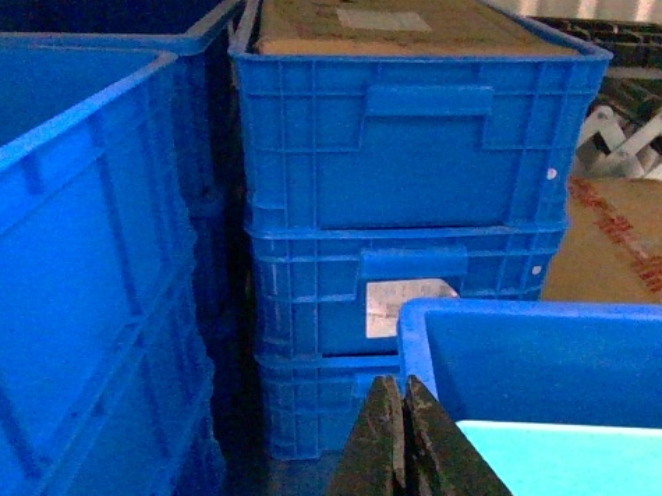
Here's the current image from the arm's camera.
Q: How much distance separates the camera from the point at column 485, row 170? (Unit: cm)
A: 51.3cm
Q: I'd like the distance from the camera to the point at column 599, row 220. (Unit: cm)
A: 85.3cm
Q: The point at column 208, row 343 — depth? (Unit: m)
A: 0.612m
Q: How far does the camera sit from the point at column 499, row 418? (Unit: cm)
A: 42.2cm
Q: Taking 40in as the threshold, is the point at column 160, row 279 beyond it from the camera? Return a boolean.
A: false
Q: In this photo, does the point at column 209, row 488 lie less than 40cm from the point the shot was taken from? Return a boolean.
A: false
